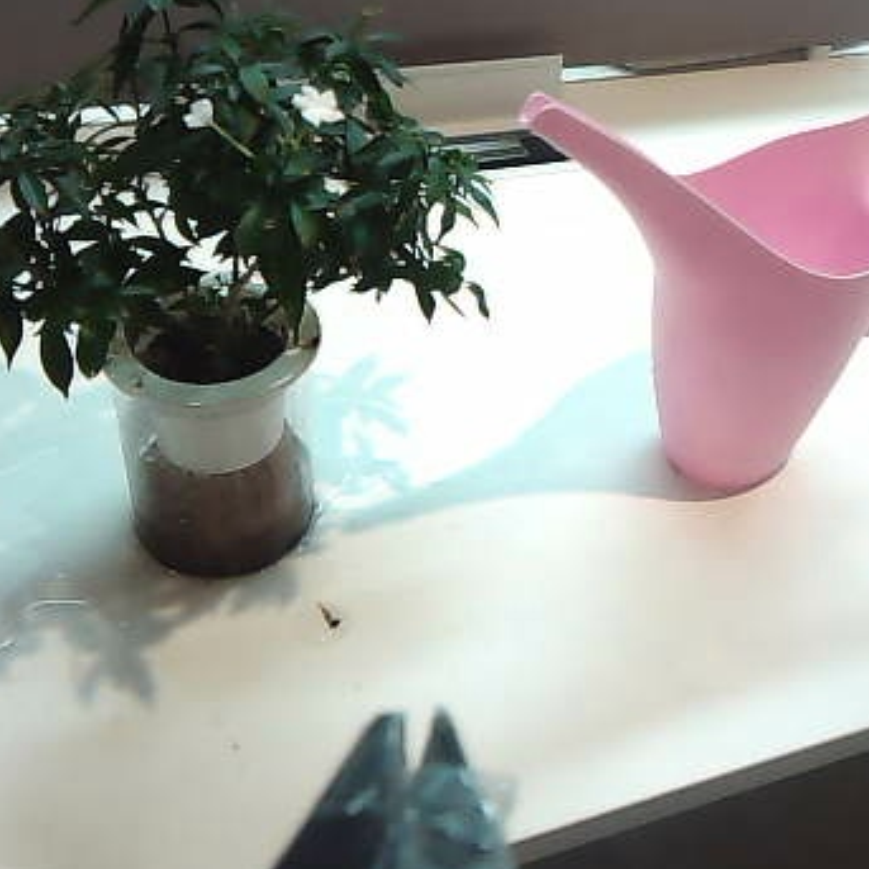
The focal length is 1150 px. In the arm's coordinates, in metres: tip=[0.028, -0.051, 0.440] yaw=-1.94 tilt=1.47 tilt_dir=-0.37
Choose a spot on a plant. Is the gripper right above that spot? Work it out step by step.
Plant: at (214, 221)
Spot straight below the gripper: below the picture
Gap right in the picture ≈ -0.114 m
Gap up in the picture ≈ 0.355 m
Picture right, in the arm's axes = (cos(yaw), sin(yaw)) = (cos(-1.94), sin(-1.94)) = (-0.361, -0.933)
Picture up, in the arm's axes = (-sin(yaw), cos(yaw)) = (0.933, -0.361)
Move = gap right × picture right + gap up × picture up = -0.114 × (-0.361, -0.933) + 0.355 × (0.933, -0.361) = (0.372, -0.022) m
Target = tip + move = (0.028, -0.051) + (0.372, -0.022) = (0.400, -0.073) m
Length of the move = √(0.372² + (-0.022)²) = 0.373 m
Lined up (within 0.02 m)? 0.373 ≥ 0.02, so no
